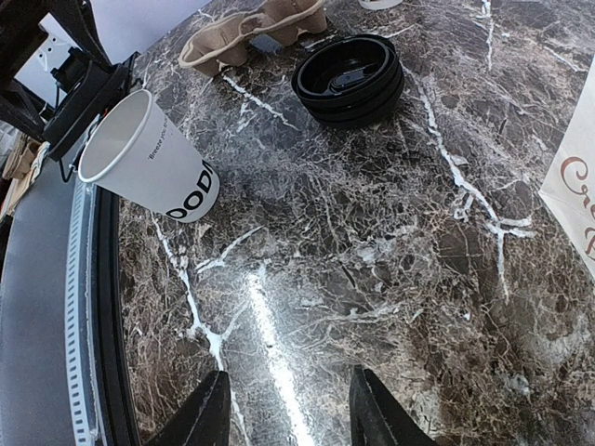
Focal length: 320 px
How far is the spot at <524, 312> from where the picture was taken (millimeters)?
Around 147mm.

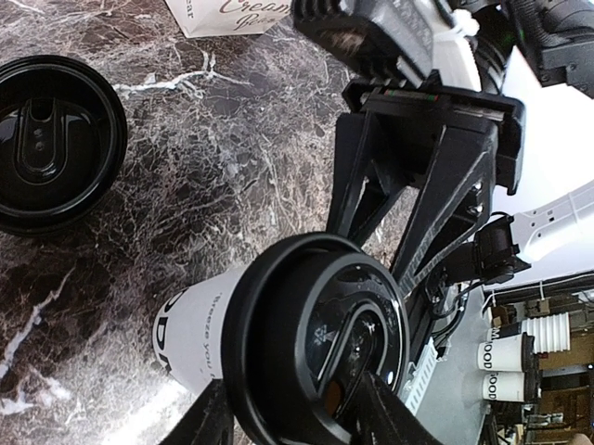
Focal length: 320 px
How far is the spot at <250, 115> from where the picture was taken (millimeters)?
Around 267mm.

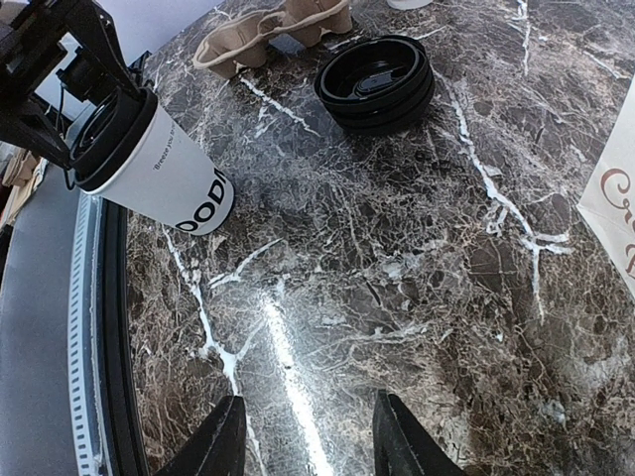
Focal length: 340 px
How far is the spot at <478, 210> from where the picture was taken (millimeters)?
Around 197mm.

